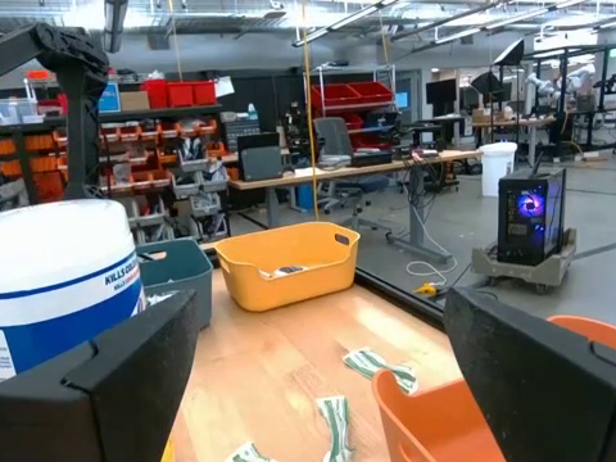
[request] A vertical partition drawn in the image halfway between the green-striped packet seen at (362, 359) and the computer tower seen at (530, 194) splits the picture in two. Which part holds the computer tower: left or right?
a) right
b) left
[reply] a
[request] From a fixed spot the same distance from both, which of the yellow bin seen at (311, 245) or the computer tower would need less zoom to fill the frame?
a) the yellow bin
b) the computer tower
[reply] b
[request] On a crowded shelf, which would be easier to squeeze into a gap, the yellow bin seen at (311, 245) or the computer tower?
a) the yellow bin
b) the computer tower
[reply] a
[request] Viewed from the camera, which direction does the green-striped packet seen at (362, 359) move if it trades places with the computer tower: left or right?
a) left
b) right
[reply] b
[request] Assuming they are the same real size, which would fill less of this camera's frame, the computer tower or the green-striped packet seen at (362, 359)?
a) the green-striped packet
b) the computer tower
[reply] b
[request] If fog creeps into the image from the top edge, which of the computer tower or the green-striped packet seen at (362, 359) is swallowed first?
a) the computer tower
b) the green-striped packet
[reply] a
